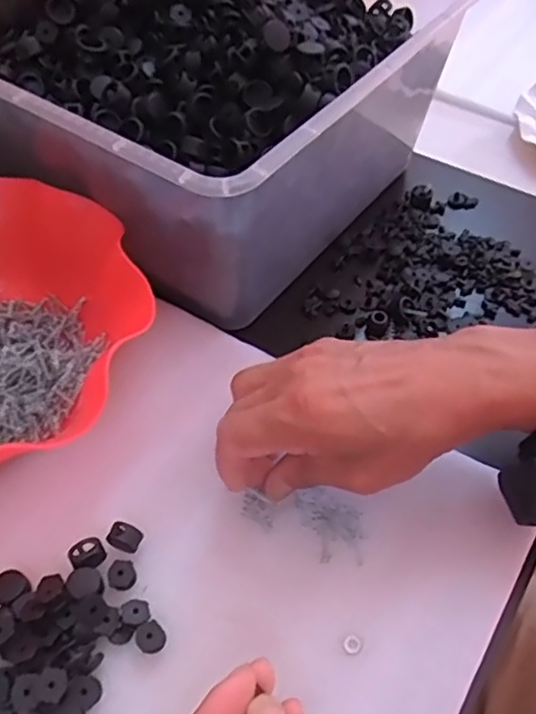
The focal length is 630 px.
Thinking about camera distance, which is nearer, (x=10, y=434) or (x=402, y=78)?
(x=10, y=434)

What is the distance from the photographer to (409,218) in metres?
0.497

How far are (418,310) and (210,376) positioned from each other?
150mm

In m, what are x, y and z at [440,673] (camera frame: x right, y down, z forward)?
(0.082, 0.150, 0.290)

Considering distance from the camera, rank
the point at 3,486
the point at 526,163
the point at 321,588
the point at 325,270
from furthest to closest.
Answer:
1. the point at 526,163
2. the point at 325,270
3. the point at 3,486
4. the point at 321,588

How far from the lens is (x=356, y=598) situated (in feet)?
1.023

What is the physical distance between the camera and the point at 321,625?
304 millimetres

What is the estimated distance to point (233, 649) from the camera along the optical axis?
297 millimetres

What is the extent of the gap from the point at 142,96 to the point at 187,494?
0.233 m

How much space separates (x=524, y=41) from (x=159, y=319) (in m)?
0.907

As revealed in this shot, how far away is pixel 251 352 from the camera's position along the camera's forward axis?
0.406m

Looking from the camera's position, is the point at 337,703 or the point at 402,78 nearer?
the point at 337,703

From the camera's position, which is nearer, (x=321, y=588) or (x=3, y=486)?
(x=321, y=588)

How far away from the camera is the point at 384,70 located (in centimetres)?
36.5

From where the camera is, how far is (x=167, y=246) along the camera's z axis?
1.283 ft

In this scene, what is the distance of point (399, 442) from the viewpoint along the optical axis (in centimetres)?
28.9

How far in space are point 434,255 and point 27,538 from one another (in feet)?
1.097

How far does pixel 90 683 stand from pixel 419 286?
318 millimetres

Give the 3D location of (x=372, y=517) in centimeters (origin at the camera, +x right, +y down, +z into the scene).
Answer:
(5.7, 8.7, 33.5)

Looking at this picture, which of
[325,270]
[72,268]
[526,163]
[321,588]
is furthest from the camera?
[526,163]

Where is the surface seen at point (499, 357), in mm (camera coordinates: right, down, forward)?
(111, 1, 298)

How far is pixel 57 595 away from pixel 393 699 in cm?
16.6

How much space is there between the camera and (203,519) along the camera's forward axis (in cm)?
33.6
